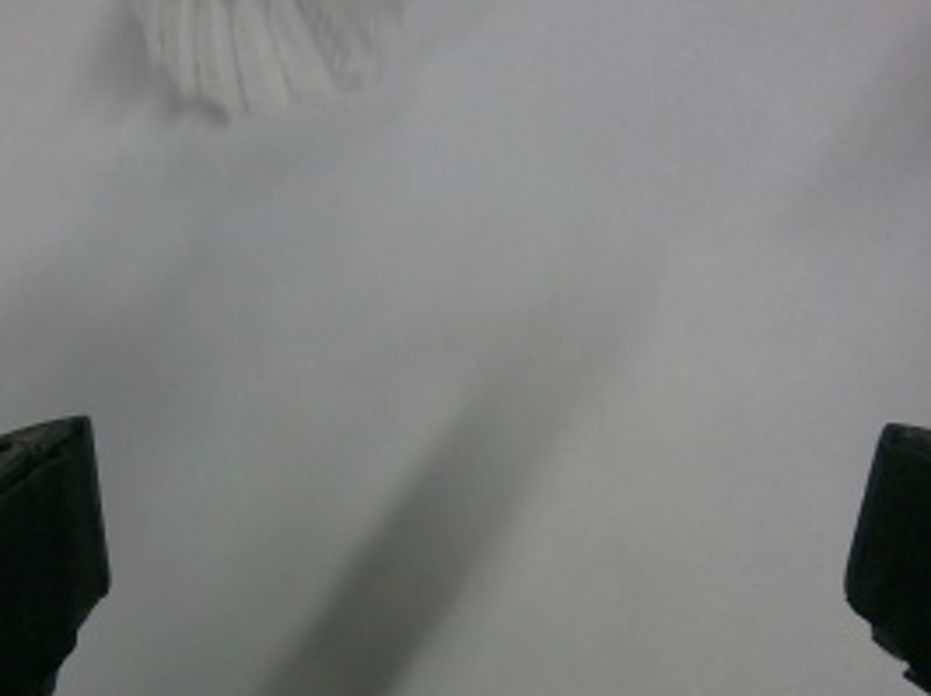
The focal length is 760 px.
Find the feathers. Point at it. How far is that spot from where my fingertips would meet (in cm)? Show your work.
Where the fingertips would meet: pixel (471, 470), depth: about 11.4 cm
Feathers: pixel (267, 47), depth: about 19.0 cm
Forward = object depth - fingertip depth = 19.0 - 11.4 = 7.6 cm
Right of the fingertips: about -4.4 cm
Down from the fingertips: about -10.1 cm
Distance = sqrt(forward^2 + right^2 + down^2) = sqrt(7.6^2 + (-4.4)^2 + (-10.1)^2) = 13.4 cm
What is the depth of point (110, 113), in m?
0.183
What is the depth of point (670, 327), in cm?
18.9
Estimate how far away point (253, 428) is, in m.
0.176
